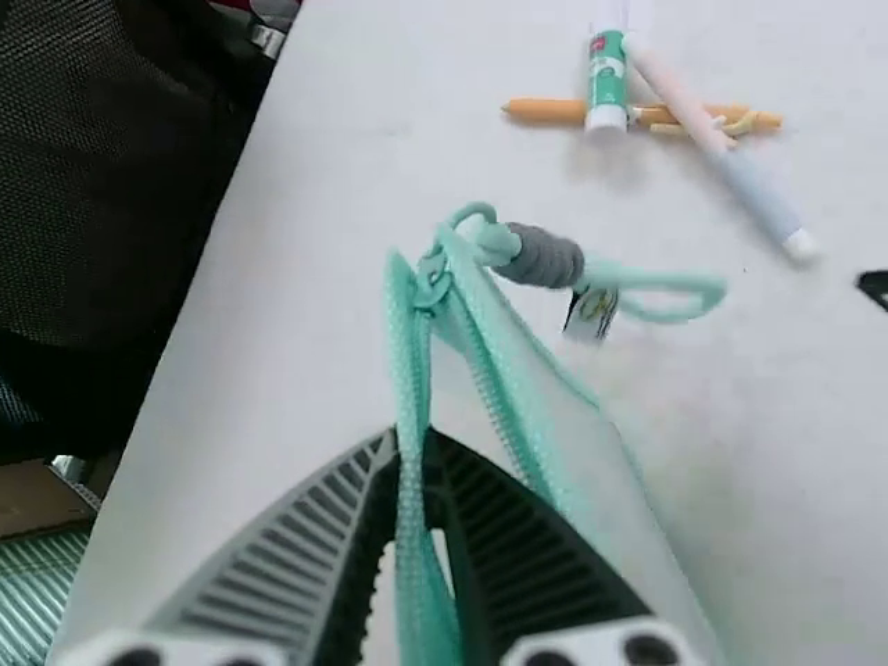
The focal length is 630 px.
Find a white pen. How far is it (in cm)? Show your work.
Position in the image: (779, 221)
Endpoints: (623, 39), (810, 258)
Size in the image = √((810 − 623)² + (258 − 39)²) = 288 px
True size ≈ 14.4 cm
Depth = focal length × true size / size in the image = 630 × 14.4 / 288 = 31.5 cm
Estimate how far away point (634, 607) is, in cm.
8.6
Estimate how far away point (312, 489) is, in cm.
11.0
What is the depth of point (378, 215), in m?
0.419
